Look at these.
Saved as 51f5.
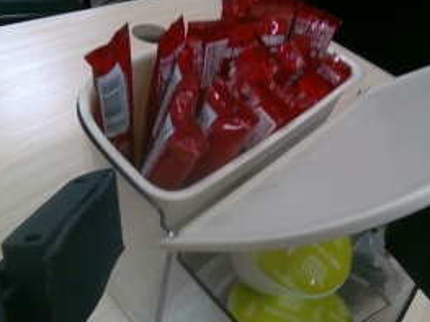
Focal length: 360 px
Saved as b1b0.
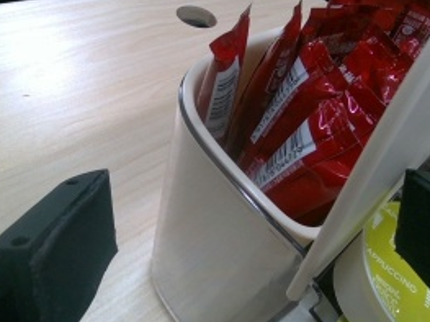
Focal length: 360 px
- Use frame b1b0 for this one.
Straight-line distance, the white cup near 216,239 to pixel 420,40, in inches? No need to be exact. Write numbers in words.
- six inches
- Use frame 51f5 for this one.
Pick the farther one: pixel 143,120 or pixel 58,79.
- pixel 58,79
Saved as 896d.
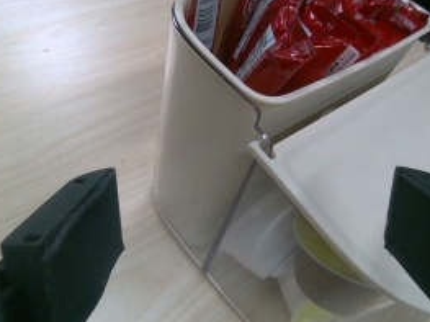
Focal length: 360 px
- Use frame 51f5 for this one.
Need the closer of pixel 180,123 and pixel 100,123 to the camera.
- pixel 180,123
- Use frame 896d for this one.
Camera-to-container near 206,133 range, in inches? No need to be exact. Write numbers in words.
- six inches
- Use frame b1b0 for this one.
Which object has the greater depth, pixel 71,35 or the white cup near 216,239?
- pixel 71,35
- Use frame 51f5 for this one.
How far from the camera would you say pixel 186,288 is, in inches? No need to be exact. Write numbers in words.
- six inches
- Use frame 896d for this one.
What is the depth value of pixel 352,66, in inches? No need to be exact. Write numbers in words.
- six inches
